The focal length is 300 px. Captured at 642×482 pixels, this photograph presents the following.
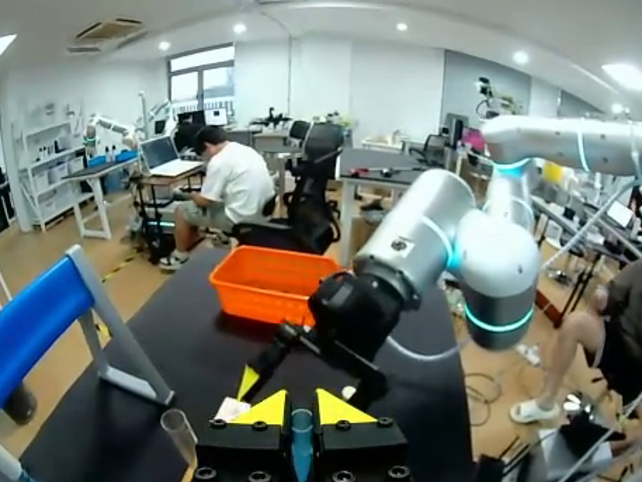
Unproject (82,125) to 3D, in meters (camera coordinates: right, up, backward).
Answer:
(-3.689, 2.022, -3.361)

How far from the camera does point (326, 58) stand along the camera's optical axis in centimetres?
436.0

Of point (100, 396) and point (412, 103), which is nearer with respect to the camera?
point (100, 396)

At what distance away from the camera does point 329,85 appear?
4556 millimetres

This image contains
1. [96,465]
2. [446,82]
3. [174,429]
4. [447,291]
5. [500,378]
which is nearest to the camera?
[174,429]

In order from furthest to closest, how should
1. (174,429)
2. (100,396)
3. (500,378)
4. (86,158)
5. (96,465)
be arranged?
(86,158), (500,378), (100,396), (96,465), (174,429)

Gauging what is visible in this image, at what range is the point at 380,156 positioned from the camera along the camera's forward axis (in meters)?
2.44

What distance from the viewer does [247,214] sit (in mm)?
1790

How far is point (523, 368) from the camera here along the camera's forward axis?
138.0cm

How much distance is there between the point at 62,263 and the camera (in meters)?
0.25

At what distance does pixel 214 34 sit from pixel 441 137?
400.0 cm

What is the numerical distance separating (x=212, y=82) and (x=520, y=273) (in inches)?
239.68

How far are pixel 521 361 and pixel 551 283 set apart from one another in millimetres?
1466

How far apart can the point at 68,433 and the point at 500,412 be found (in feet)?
5.49

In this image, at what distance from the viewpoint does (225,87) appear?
4.97 metres

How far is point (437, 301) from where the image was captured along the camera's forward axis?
681mm

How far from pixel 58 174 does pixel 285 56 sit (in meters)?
4.14

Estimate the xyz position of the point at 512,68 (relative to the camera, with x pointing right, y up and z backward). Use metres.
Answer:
(3.457, 3.256, -3.904)

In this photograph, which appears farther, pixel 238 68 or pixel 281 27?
pixel 238 68

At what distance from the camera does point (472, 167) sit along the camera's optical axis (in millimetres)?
4036

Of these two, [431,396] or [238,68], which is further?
[238,68]

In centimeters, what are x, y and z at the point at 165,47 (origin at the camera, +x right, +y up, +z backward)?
(-259.5, 355.0, -391.0)

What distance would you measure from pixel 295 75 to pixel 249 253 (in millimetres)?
5008
